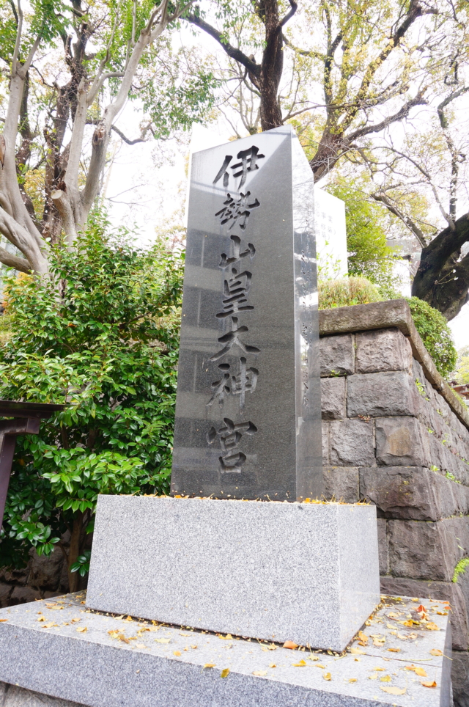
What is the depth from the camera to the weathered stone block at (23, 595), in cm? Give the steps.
Edge pixels: (9, 598), (41, 592)
True size parallel to the image plane ≈ 29.2 cm
Size in the image = √((41 − 9)² + (598 − 592)²) = 33 px
Focal length ≈ 440 px
Depth = focal length × true size ÷ size in the image = 440 × 29.2 ÷ 33 = 389.3 cm
